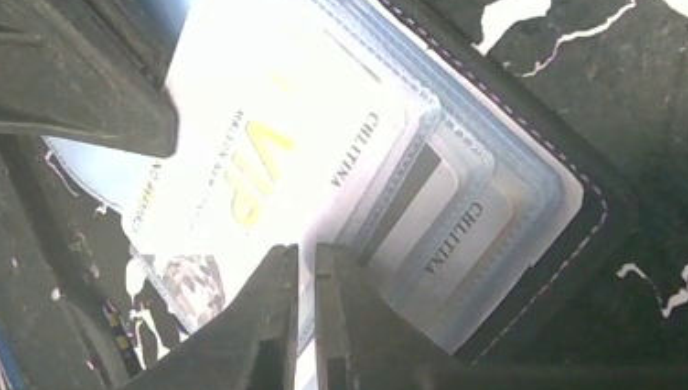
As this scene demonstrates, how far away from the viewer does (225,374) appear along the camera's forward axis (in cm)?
9.1

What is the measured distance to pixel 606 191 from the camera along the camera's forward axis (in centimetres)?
12.7

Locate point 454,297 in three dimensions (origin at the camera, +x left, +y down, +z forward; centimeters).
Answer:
(-1.9, 1.8, 14.2)

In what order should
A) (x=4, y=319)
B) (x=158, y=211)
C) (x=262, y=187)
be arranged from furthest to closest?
(x=4, y=319) > (x=158, y=211) > (x=262, y=187)

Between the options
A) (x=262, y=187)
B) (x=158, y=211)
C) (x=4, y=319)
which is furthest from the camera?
(x=4, y=319)

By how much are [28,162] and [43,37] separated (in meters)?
0.116

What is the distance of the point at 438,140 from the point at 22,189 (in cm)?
19.2

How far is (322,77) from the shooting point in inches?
5.71

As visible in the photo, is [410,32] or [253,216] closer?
[410,32]

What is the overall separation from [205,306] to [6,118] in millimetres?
62

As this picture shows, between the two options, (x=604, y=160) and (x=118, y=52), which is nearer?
(x=604, y=160)

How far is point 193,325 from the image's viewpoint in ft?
0.621

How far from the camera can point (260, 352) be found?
9.7cm

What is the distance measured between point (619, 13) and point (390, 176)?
4.6 centimetres

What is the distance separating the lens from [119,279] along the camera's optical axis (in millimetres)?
235

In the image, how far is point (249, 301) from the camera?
11.9 cm

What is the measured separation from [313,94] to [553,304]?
0.186 ft

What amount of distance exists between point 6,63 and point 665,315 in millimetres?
140

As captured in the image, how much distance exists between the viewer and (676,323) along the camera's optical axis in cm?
12.5

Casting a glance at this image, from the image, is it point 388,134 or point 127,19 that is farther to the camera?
point 127,19

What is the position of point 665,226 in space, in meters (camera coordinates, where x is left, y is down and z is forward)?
(-0.049, 0.005, 0.122)

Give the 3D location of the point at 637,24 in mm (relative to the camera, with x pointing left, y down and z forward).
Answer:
(-43, -25, 117)

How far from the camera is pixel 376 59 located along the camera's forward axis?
0.139 m
